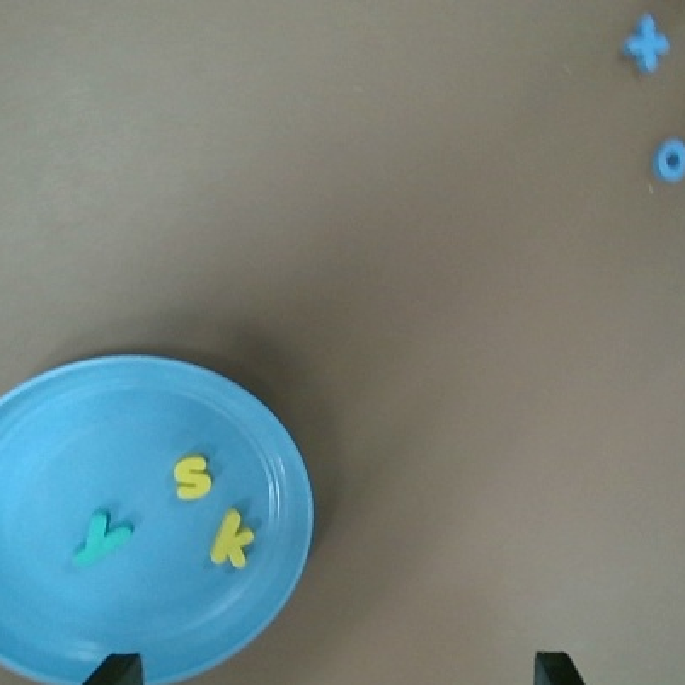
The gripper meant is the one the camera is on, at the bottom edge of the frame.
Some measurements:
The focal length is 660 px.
Does reaching the blue plate at (69, 554) mean moving the hand left or right?
(A) right
(B) left
-> B
Along the gripper's pointing direction, how far is the fingertip plane from the blue plate at (69, 554)?
(A) 0.540m
(B) 0.877m
(C) 0.205m
(D) 0.333m
-> C
